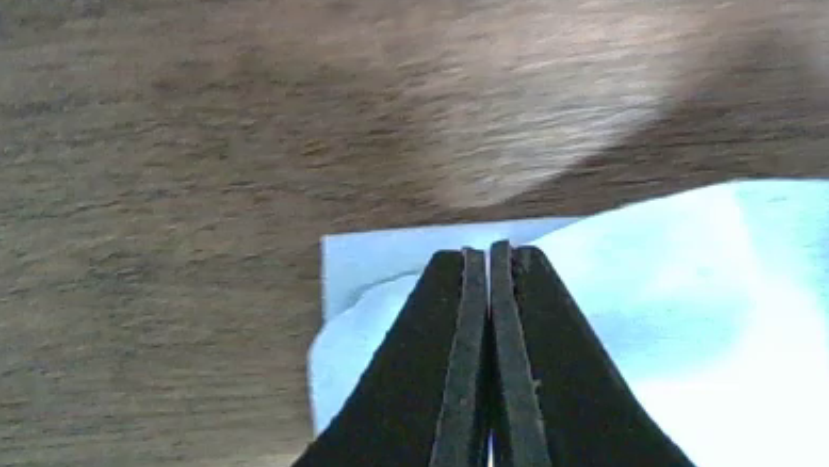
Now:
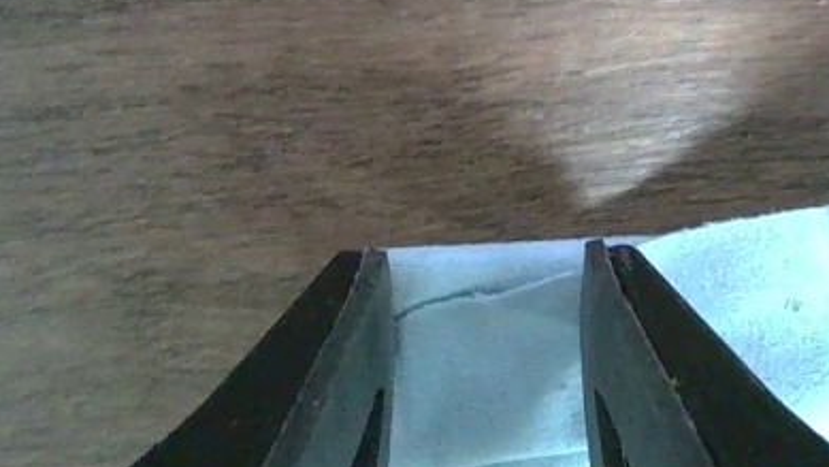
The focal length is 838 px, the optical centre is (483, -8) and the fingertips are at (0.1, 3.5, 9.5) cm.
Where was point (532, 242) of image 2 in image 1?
[468, 223]
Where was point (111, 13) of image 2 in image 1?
[90, 17]
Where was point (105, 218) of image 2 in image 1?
[82, 205]
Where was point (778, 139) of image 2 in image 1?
[689, 126]
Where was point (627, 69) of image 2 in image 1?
[554, 65]
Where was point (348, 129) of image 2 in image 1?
[305, 120]
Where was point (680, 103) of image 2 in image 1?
[602, 95]
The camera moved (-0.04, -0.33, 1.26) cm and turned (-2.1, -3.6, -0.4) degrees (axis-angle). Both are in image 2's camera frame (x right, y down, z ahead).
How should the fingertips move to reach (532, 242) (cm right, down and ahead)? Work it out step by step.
Same point in image 1: (468, 223)
Lens distortion: small
With the camera's turn undone = (468, 223) rotated by (2.1, 3.6, 0.4) degrees = (519, 191)
Shift in y = 191 − 242 = -51 px
Pixels from centre = 191 − (-8) = 199 px
Depth = (focal length × move down − pixels from centre × move ahead) / shift = (838 × (-0.33) − 199 × 1.26) / (-51) = (-276.54 − 250.74) / (-51) = -527.28 / (-51) = 10.3 cm
Right of the camera = (x − centre x) × depth / focal length = (532 − 483) × 10.3 / 838 = 0.6 cm
Down from the camera = (y − centre y) × depth / focal length = (242 − (-8)) × 10.3 / 838 = 3.1 cm
Offset = (right, down, depth) − fingertips = (0.6, 3.1, 10.3) − (0.1, 3.5, 9.5) = (0.5, -0.4, 0.8) cm
Between the fingers? maybe
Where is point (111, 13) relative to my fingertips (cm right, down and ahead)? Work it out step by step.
Same point in image 1: (90, 17)
Lens distortion: small
With the camera's turn undone = (90, 17) rotated by (2.1, 3.6, 0.4) degrees = (153, -16)
Shift in x = 153 − 111 = 42 px
Pixels from centre = 153 − 483 = -330 px
Depth = (focal length × move right − pixels from centre × move ahead) / shift = (838 × (-0.04) − (-330) × 1.26) / 42 = (-33.52 − (-415.8)) / 42 = 382.28 / 42 = 9.1 cm
Right of the camera = (x − centre x) × depth / focal length = (111 − 483) × 9.1 / 838 = -4.0 cm
Down from the camera = (y − centre y) × depth / focal length = (13 − (-8)) × 9.1 / 838 = 0.2 cm
Offset = (right, down, depth) − fingertips = (-4.0, 0.2, 9.1) − (0.1, 3.5, 9.5) = (-4.1, -3.3, -0.4) cm
Between the fingers? no
